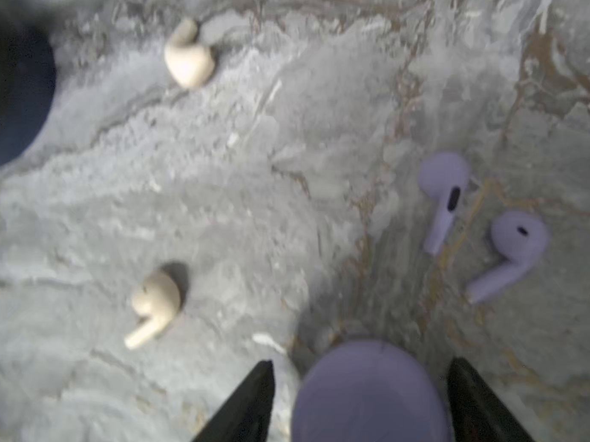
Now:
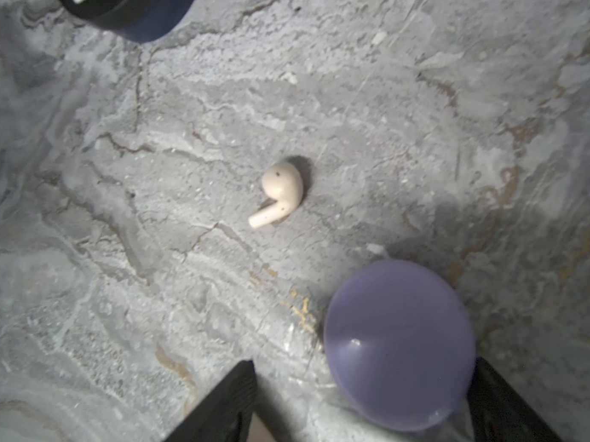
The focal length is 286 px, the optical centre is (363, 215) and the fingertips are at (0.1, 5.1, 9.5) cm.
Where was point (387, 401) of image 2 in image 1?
out of view
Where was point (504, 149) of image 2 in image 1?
[354, 222]
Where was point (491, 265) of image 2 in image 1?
[364, 328]
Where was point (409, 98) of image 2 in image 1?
[267, 189]
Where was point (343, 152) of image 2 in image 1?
[216, 250]
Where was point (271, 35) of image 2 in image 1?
[130, 148]
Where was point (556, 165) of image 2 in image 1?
[396, 228]
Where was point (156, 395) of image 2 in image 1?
out of view
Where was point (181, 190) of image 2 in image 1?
[47, 322]
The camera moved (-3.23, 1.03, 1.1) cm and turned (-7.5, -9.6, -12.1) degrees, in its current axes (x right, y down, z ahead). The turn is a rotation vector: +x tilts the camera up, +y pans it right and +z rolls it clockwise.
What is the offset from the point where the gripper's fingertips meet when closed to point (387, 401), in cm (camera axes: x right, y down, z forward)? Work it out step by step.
Same point in image 1: out of view, so can't triangulate
Depth ≈ 8.9 cm
Right of the camera ≈ 0.8 cm
Down from the camera ≈ 5.4 cm
Offset = (right, down, depth) − fingertips = (0.8, 5.4, 8.9) − (0.1, 5.1, 9.5) = (0.7, 0.3, -0.6) cm
Between the fingers? yes
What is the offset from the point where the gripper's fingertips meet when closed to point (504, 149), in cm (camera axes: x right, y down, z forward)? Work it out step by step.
Same point in image 1: (354, 222)
Lens distortion: small
With the camera's turn undone = (354, 222) rotated by (7.5, 9.6, 12.1) degrees = (405, 188)
Shift in x = 405 − 504 = -99 px
Pixels from centre = 405 − 363 = 42 px
Depth = (focal length × move right − pixels from centre × move ahead) / shift = (286 × (-3.23) − 42 × 1.1) / (-99) = (-923.78 − 46.2) / (-99) = -969.98 / (-99) = 9.8 cm
Right of the camera ≈ 4.9 cm
Down from the camera ≈ -2.1 cm
Offset = (right, down, depth) − fingertips = (4.9, -2.1, 9.8) − (0.1, 5.1, 9.5) = (4.8, -7.2, 0.3) cm
Between the fingers? no
